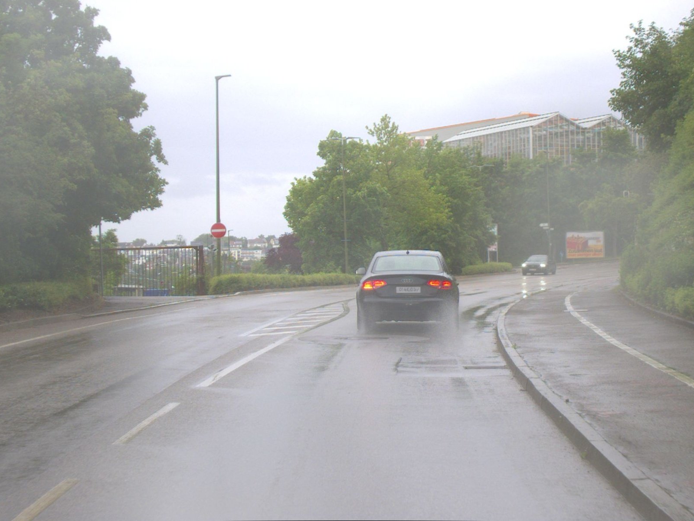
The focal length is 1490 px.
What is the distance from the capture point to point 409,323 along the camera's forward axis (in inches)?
966

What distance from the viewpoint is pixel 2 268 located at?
3059 centimetres

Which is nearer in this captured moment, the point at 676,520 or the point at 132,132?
the point at 676,520

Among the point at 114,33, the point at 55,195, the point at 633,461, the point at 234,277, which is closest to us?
the point at 633,461

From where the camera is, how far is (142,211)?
35.5 metres

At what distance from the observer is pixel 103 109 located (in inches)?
1397

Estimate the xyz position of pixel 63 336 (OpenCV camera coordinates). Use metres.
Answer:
(-4.57, 1.22, 23.90)

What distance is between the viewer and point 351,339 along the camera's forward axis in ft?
74.3

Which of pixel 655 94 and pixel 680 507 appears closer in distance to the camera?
pixel 680 507

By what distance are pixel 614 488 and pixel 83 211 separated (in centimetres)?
2928

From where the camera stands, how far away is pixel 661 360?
16.5 metres

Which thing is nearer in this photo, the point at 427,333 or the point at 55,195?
the point at 427,333

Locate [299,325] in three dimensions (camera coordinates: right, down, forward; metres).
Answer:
(-0.89, 1.20, 27.56)

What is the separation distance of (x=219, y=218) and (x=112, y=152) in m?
20.3

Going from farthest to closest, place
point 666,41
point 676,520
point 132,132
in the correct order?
point 666,41 > point 132,132 > point 676,520

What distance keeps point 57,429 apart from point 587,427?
13.4 ft

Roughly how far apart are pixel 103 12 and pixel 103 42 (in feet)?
3.69

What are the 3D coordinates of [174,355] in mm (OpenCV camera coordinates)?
(-2289, 1247, 19719)

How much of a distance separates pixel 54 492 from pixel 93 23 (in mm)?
29743

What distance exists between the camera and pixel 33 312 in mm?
27519

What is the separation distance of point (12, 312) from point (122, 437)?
16012 mm

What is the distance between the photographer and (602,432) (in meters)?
10.5

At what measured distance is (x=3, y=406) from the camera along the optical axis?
1348 cm
